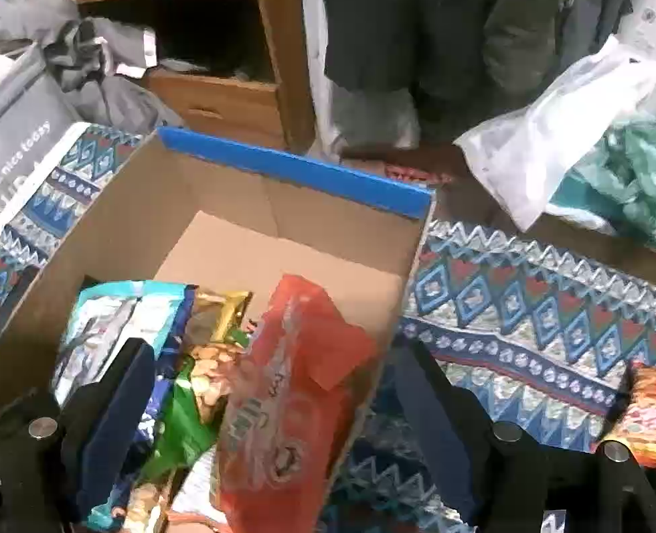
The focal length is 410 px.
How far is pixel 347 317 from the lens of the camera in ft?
1.072

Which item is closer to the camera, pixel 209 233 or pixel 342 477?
pixel 342 477

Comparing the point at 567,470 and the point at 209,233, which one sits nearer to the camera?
the point at 567,470

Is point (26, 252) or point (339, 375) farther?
point (26, 252)

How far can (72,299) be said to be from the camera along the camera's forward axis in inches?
10.57

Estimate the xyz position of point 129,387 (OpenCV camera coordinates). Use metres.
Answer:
(-0.049, 0.031, 0.092)

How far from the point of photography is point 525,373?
277 mm

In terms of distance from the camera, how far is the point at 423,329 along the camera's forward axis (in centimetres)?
31.9

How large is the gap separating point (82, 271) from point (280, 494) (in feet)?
0.721

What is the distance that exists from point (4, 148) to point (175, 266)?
1.049 feet

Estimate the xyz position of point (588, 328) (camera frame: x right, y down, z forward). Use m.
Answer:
(0.220, 0.054, 0.293)

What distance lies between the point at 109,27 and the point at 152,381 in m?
0.951

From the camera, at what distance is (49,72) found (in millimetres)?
431

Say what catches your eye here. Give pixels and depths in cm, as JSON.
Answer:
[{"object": "orange-red chip bag", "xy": [284, 417], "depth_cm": 18.1}]

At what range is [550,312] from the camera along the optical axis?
29.8 cm

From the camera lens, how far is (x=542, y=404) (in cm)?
26.9

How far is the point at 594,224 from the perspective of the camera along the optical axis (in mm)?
395

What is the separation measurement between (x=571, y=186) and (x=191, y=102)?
0.767m
